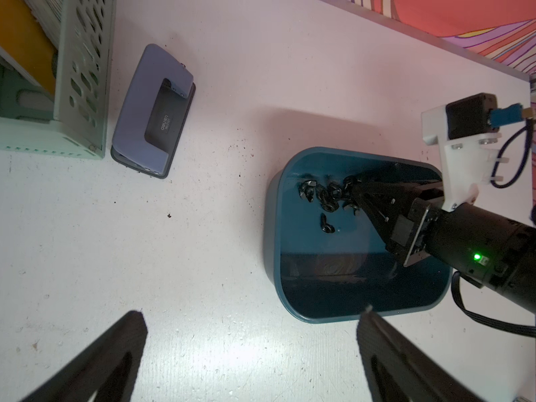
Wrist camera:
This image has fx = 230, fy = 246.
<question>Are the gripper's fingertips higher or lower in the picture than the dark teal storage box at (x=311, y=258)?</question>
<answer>lower</answer>
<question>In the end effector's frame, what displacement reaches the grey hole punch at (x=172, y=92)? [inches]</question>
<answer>3.2 inches left, then 2.9 inches up, then 7.8 inches forward</answer>
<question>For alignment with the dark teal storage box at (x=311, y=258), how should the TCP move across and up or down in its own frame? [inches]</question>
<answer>3.1 inches right, then 4.4 inches down</answer>
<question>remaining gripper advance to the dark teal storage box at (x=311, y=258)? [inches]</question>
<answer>6.5 inches</answer>
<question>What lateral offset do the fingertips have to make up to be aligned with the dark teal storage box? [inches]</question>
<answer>3.1 inches right</answer>
